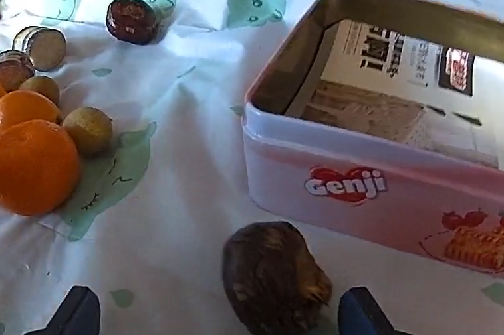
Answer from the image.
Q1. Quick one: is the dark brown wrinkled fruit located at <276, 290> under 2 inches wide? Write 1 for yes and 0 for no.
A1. 1

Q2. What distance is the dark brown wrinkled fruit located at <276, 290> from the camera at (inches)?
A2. The depth is 4.5 inches.

